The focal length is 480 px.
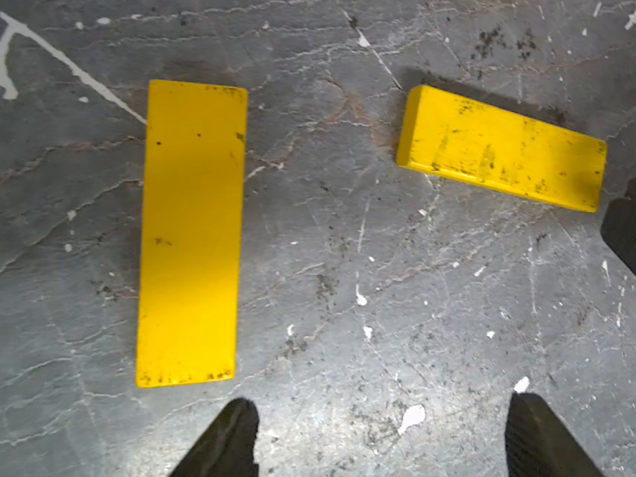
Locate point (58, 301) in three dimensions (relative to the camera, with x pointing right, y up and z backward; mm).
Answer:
(-81, -17, -170)

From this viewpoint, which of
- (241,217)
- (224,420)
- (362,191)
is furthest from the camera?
(362,191)

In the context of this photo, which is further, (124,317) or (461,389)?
(461,389)

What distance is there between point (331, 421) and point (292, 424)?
0.048 feet

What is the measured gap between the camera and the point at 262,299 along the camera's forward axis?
0.18 m

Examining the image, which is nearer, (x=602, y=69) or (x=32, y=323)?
(x=32, y=323)

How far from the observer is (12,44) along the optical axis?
15.8cm

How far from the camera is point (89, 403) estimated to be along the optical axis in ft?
0.58

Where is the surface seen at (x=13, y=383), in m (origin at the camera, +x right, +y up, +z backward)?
(-0.092, -0.040, -0.172)

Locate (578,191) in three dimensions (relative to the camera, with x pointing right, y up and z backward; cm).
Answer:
(11.0, 1.8, -18.8)

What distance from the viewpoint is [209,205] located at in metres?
0.16

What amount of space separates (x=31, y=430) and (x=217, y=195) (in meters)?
0.09

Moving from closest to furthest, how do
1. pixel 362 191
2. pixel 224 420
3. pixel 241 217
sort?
pixel 224 420 < pixel 241 217 < pixel 362 191

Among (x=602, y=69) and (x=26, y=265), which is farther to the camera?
(x=602, y=69)

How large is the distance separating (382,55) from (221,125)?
6.8cm

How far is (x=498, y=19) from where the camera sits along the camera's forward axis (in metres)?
0.19

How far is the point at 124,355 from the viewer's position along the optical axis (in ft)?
0.58

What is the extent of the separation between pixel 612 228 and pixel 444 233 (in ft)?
0.20

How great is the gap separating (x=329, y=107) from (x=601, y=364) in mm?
167

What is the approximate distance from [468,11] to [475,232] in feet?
0.28

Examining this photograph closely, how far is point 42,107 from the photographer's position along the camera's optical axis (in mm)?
162

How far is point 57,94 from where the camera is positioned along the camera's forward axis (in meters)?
0.16

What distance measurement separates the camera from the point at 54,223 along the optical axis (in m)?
0.17
